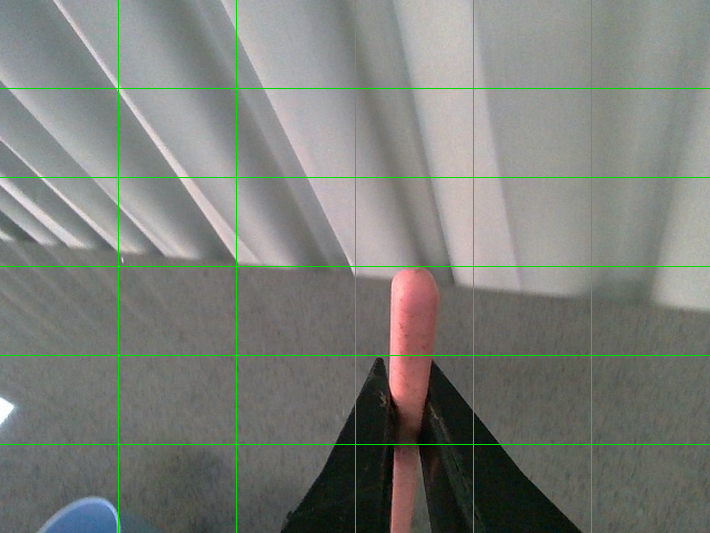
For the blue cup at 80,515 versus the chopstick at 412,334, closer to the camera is the chopstick.
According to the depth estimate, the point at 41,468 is 55.6 cm from the camera.
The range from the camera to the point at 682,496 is 34.2 cm.
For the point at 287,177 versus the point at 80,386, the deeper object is the point at 80,386.
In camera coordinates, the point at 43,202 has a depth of 69.8 cm.
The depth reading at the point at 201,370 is 60.8 cm.
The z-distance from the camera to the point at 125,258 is 89.7 cm.
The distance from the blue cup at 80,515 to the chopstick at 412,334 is 42.4 cm.
